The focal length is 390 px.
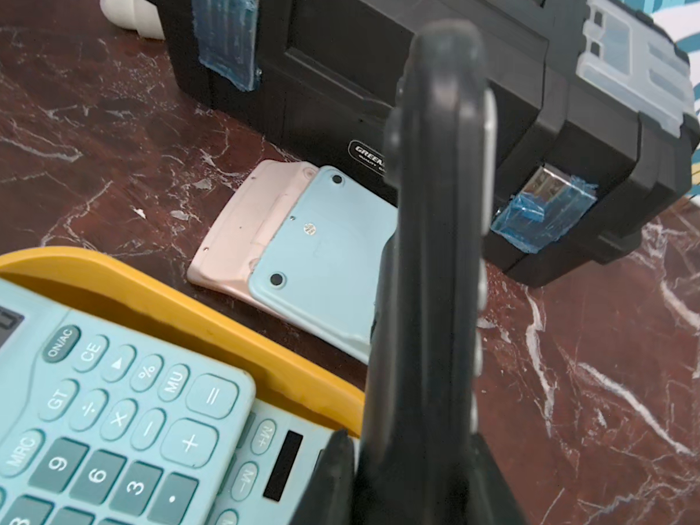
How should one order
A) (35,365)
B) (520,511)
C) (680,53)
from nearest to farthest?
1. (520,511)
2. (35,365)
3. (680,53)

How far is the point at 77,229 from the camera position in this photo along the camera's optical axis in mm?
312

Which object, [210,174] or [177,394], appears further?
[210,174]

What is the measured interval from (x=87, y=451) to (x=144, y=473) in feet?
0.089

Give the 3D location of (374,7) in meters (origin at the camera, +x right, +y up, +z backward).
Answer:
(0.015, 0.144, -0.226)

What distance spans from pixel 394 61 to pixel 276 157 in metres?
0.161

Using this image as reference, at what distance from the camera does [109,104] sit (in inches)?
14.14

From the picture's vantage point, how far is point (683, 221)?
1.534 ft

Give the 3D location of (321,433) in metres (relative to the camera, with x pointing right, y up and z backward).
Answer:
(-0.015, -0.097, -0.255)

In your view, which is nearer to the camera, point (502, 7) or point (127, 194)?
point (502, 7)

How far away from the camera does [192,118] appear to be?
370 mm

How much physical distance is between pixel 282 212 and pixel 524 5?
0.729 feet

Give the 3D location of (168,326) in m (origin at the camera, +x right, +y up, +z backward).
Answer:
(-0.102, -0.033, -0.250)

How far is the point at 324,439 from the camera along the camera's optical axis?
254 millimetres

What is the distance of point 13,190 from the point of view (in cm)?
31.4

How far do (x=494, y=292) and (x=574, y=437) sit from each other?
13.1 centimetres

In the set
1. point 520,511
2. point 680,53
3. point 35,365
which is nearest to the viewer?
point 520,511

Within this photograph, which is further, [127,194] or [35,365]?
[127,194]

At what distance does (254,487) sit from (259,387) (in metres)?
0.050

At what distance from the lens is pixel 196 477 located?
211 mm

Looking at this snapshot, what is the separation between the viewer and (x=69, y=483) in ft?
0.669

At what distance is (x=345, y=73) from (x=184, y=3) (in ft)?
0.387

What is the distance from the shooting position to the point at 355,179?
0.349m
